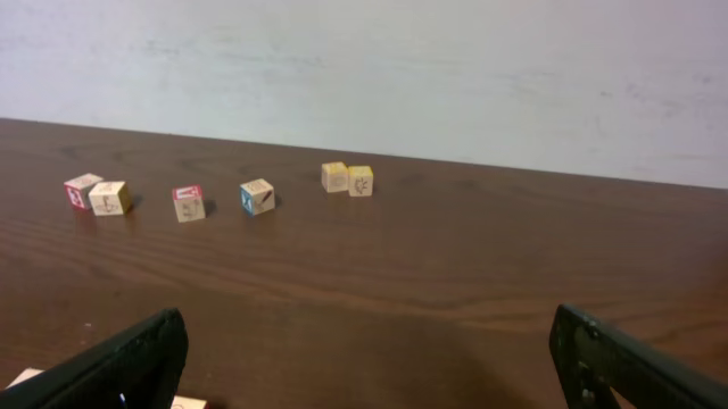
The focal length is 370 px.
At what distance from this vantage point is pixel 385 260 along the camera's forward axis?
376 millimetres

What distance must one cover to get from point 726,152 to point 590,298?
1.333ft

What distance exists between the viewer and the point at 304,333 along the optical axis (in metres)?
0.296

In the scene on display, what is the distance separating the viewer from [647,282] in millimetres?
365

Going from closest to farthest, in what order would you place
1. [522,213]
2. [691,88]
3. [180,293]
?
[180,293], [522,213], [691,88]

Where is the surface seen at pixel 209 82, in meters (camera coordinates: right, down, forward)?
(-0.238, -0.191, 0.581)

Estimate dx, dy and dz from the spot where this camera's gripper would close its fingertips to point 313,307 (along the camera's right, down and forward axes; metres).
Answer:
(-0.041, 0.055, 0.224)

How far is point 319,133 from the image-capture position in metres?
0.597

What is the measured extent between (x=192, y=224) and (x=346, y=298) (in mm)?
204

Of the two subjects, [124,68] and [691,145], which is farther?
[124,68]

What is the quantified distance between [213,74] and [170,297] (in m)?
0.383

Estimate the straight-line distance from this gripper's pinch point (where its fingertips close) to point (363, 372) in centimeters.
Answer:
19.6

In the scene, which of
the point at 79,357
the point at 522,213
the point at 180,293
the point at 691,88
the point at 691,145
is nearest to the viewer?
the point at 79,357

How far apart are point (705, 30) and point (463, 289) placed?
1.548ft

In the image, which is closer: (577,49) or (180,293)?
(180,293)

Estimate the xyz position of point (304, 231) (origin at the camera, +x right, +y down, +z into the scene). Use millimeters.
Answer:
(-63, 31, 412)

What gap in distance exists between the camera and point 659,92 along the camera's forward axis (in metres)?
0.506

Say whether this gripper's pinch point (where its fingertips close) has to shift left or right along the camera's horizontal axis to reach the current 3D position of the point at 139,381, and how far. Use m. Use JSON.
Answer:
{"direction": "left", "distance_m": 0.048}

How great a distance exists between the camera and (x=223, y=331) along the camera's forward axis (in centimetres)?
29.4

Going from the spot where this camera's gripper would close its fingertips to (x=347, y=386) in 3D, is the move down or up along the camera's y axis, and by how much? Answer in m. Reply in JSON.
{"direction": "down", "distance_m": 0.094}

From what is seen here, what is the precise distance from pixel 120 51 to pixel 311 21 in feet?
1.039

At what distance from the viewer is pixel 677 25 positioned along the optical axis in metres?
0.467

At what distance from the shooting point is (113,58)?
58.3cm

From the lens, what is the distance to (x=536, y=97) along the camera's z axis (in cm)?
52.7

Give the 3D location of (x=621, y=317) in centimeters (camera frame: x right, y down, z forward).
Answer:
(23.1, 10.1, 32.3)

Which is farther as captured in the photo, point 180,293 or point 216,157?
point 216,157

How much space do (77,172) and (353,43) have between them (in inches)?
16.64
